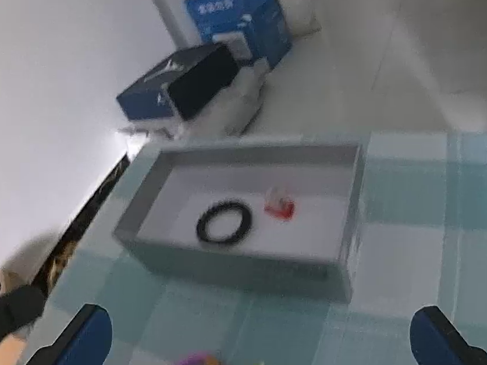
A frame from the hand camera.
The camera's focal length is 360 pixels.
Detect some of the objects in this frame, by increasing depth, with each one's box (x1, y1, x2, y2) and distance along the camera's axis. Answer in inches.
1. gray open box: [114, 143, 364, 302], 10.7 in
2. small red object: [264, 189, 295, 221], 12.0 in
3. black beaded bracelet: [195, 200, 253, 246], 13.0 in
4. blue cardboard box: [116, 44, 239, 126], 39.7 in
5. white plastic bag: [176, 58, 269, 139], 42.8 in

